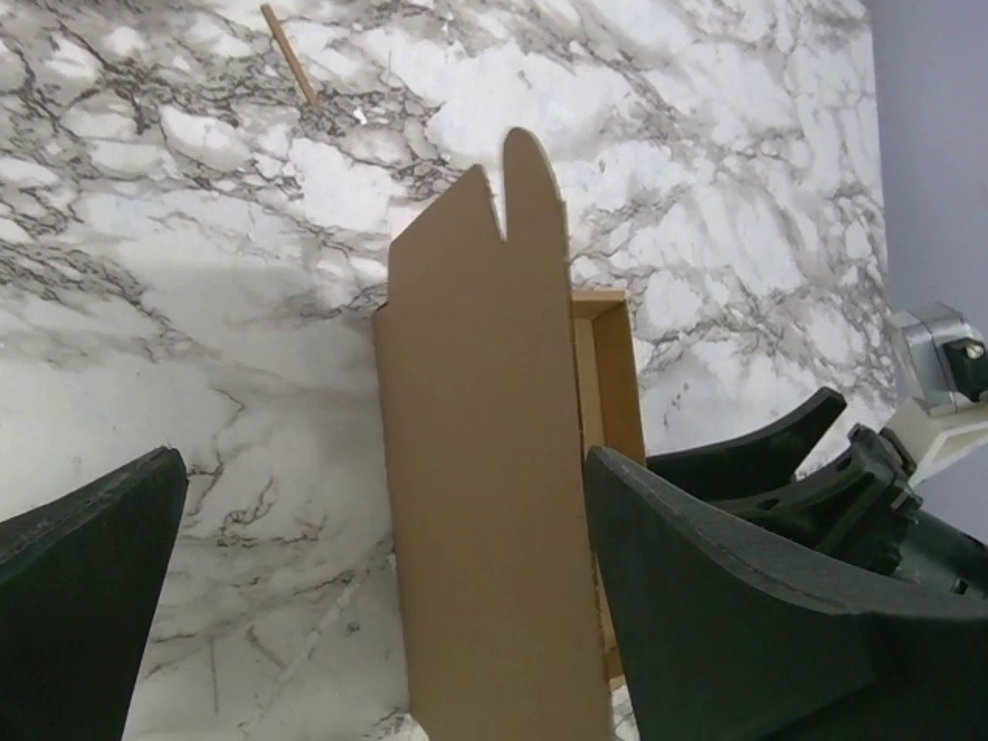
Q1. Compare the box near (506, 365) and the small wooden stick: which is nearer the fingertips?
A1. The box

